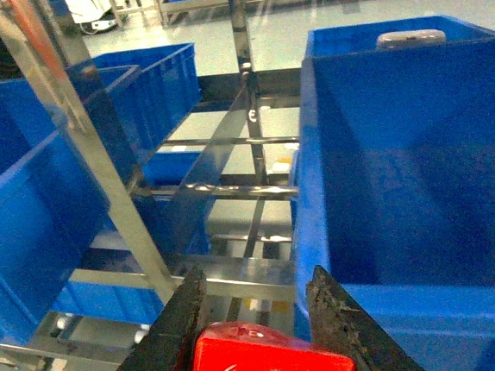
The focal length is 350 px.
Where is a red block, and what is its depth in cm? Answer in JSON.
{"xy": [271, 365], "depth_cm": 6.8}
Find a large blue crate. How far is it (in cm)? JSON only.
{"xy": [400, 154], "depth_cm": 57.3}
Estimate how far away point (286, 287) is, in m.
0.406
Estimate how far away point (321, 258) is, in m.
0.196
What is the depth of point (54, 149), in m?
0.416
